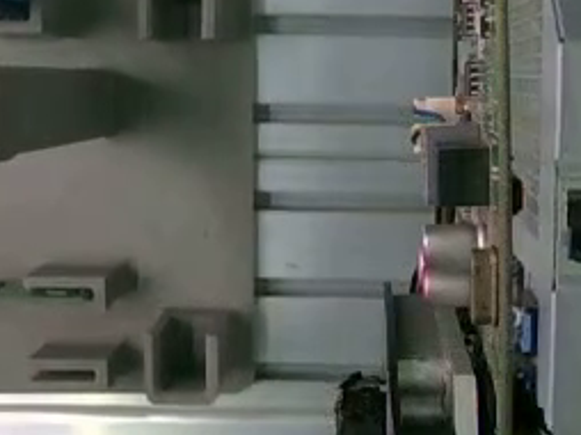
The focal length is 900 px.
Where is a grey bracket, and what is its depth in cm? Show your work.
Location: (197, 349)
Edges: (199, 310), (199, 401)
Apparent span = 401 - 310 = 91 px
Actual span ≈ 4.1 cm
Distance from the camera = focal length × actual span / apparent span = 900 × 4.1 / 91 = 40.5 cm
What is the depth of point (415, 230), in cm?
40.9
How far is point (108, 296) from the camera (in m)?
0.385
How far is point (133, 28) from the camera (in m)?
0.397
